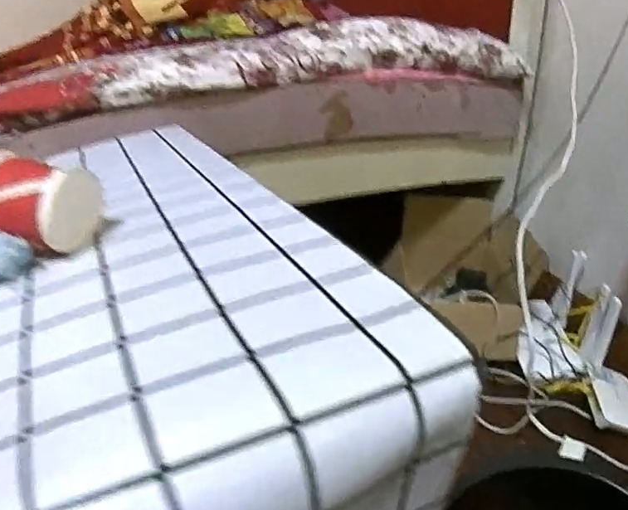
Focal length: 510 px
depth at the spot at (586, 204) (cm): 92.0
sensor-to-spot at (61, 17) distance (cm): 169.0
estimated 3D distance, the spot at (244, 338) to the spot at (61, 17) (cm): 204.9
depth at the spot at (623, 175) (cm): 82.9
